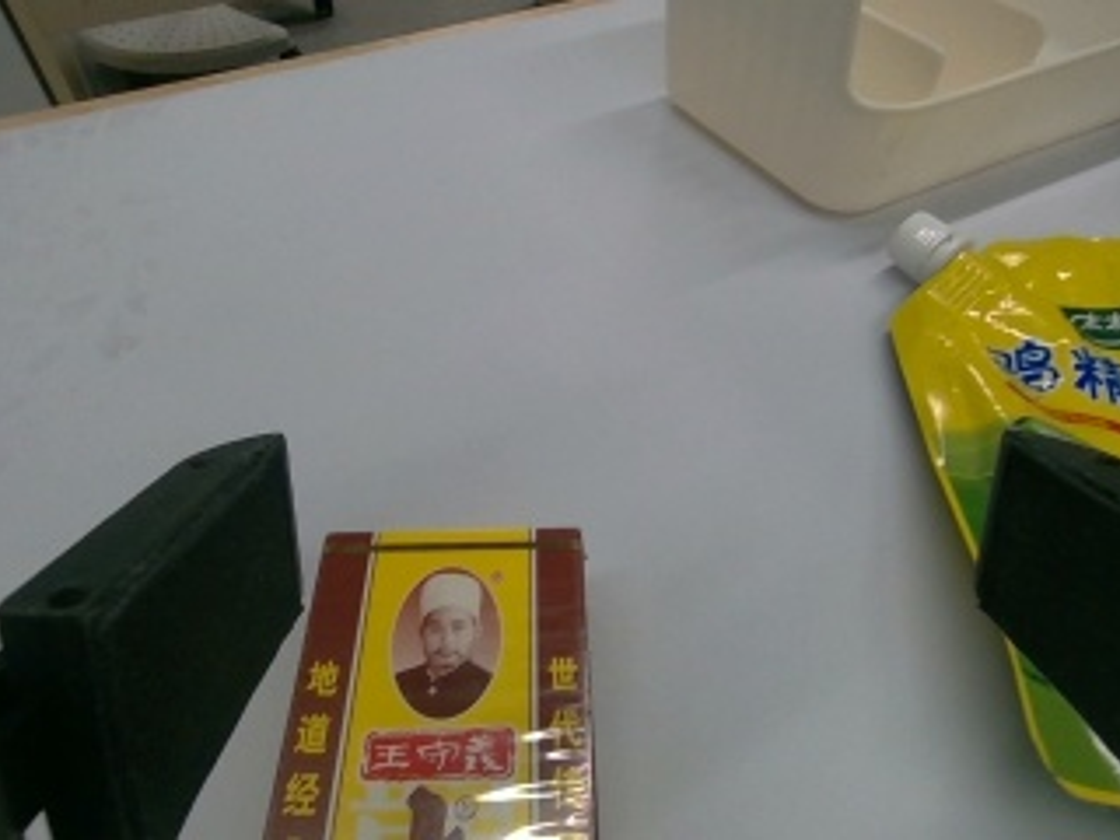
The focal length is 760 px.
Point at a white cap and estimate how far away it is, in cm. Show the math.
Pixel: (925, 243)
Edge pixels: (903, 224), (942, 263)
Size in the image = √((942 - 903)² + (263 - 224)²) = 55 px
Actual size ≈ 1.9 cm
Distance from the camera = focal length × actual size / size in the image = 760 × 1.9 / 55 = 26.3 cm
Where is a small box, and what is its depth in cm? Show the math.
Pixel: (435, 747)
Edge pixels: (295, 684), (586, 684)
Size in the image = 586 - 295 = 291 px
Actual size ≈ 5.7 cm
Distance from the camera = focal length × actual size / size in the image = 760 × 5.7 / 291 = 14.9 cm
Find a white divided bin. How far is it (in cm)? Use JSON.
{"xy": [813, 113], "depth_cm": 27.2}
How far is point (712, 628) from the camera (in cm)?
18.2
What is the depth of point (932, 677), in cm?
17.3
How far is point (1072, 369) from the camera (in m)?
0.226
